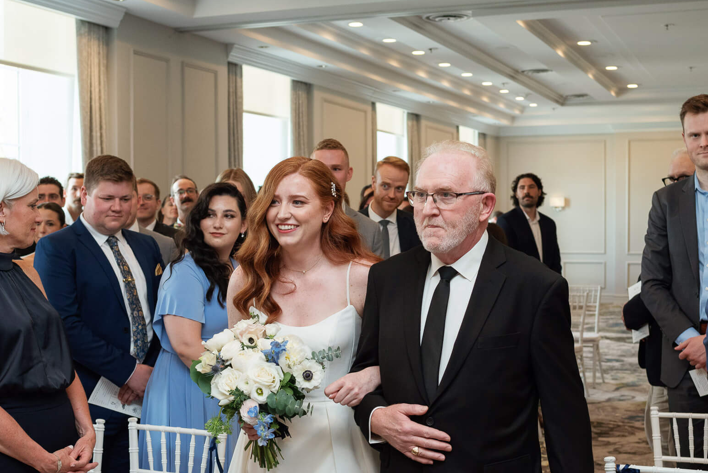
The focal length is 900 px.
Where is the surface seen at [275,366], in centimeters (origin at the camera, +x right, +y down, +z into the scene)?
(-20, 34, 231)

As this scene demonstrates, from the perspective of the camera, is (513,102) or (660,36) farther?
(513,102)

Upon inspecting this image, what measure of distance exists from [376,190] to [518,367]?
3.74 m

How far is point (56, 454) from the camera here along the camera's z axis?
2532 mm

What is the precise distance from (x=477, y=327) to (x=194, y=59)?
8.20 meters

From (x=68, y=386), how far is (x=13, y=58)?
588cm

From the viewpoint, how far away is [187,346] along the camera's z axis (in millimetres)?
3504

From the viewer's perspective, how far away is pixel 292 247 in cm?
270

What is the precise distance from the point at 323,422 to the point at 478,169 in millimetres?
838

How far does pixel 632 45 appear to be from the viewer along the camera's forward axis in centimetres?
1231

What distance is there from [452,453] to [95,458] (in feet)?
4.49

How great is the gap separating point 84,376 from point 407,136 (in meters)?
12.4

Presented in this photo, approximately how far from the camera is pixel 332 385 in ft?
7.78

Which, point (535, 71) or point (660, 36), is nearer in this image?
point (660, 36)

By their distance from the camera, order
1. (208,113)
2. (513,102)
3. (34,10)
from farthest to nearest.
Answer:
1. (513,102)
2. (208,113)
3. (34,10)

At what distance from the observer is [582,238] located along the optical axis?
20.2m

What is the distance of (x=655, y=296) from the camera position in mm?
3936

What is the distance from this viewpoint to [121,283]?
3917 millimetres

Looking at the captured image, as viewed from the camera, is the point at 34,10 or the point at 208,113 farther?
the point at 208,113

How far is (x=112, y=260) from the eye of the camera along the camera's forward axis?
3909 mm

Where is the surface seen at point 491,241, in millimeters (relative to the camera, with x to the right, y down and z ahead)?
(357, 14, 2340)

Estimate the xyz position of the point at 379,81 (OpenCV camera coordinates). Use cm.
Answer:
(37, -226, 1326)

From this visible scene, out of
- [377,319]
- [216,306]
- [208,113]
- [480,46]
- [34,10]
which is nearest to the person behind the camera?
[377,319]
